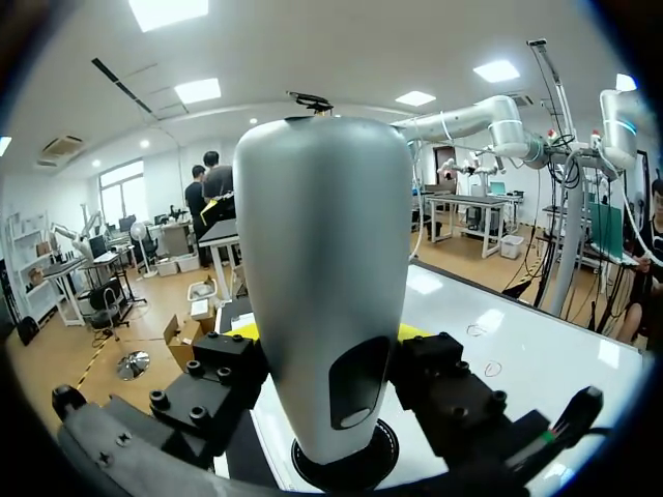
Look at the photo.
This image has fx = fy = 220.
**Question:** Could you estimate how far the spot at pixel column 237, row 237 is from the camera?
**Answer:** 143.8 centimetres.

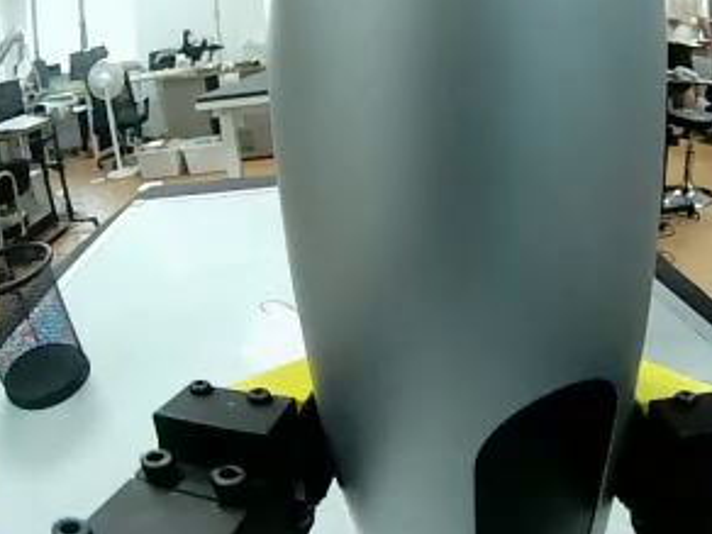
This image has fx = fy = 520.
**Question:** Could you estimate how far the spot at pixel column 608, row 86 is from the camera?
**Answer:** 5.3 centimetres.

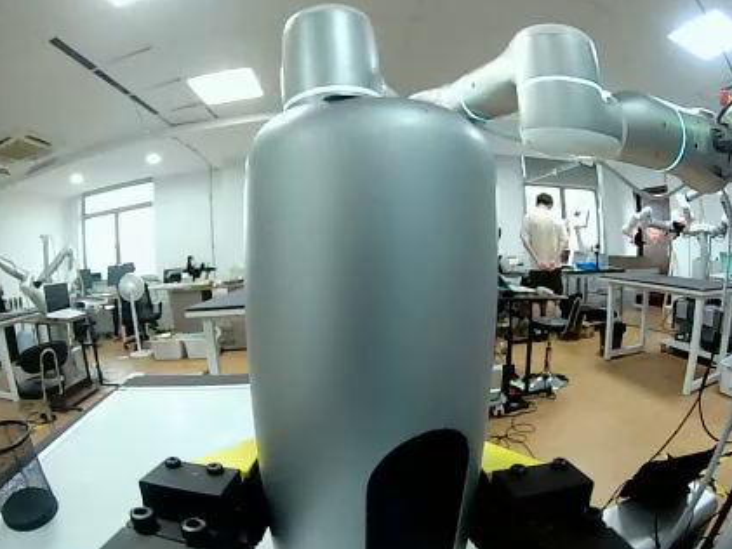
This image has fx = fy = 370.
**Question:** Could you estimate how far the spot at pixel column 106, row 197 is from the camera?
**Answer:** 507.8 centimetres.

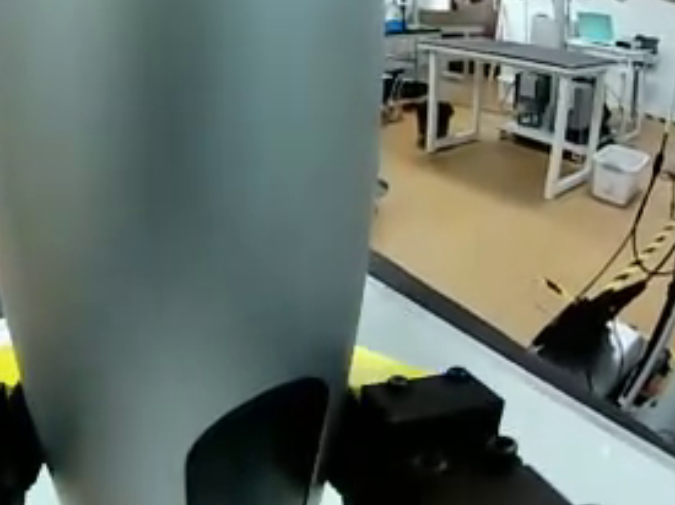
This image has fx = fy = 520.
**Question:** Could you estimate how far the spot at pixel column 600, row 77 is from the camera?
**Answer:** 279.3 centimetres.

